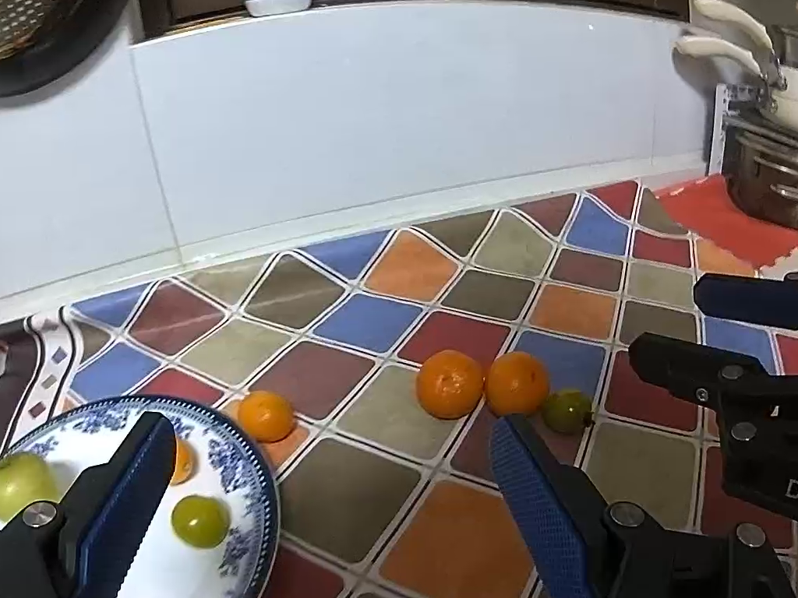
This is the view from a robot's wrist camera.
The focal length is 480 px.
How wide do my fingers need to spread to hold the small orange fruit @ (266, 413)? Use a full sentence.
Answer: Side to side, the width of the small orange fruit @ (266, 413) is about 0.035 m.
Looking at this photo, what's the depth of the small orange fruit @ (266, 413)? Use a full sentence.
Answer: In this image, the depth of the small orange fruit @ (266, 413) is roughly 0.279 m.
